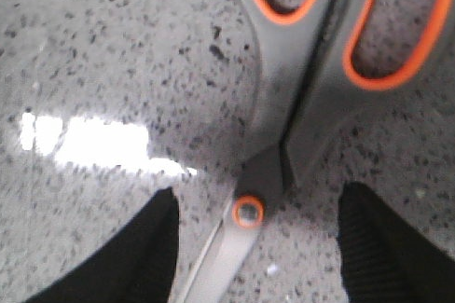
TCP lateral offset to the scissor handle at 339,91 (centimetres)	right by 2.4
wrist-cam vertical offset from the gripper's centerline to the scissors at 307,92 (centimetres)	up by 2.1
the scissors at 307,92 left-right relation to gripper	right
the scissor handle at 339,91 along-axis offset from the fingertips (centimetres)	3.5
